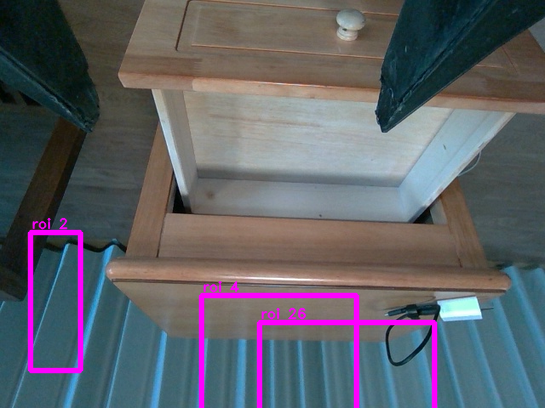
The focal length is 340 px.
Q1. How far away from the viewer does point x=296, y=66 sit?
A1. around 267 mm

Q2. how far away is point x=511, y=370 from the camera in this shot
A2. around 1408 mm

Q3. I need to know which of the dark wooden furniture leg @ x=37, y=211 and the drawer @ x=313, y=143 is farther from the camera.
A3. the dark wooden furniture leg

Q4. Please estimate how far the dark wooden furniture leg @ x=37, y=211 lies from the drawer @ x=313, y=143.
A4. around 493 mm

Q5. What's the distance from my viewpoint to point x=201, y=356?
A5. around 1283 mm

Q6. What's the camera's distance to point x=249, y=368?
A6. around 1275 mm

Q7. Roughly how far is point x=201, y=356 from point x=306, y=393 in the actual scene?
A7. around 420 mm

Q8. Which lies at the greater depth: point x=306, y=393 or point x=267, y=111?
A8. point x=306, y=393

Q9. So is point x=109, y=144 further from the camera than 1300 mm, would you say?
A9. no

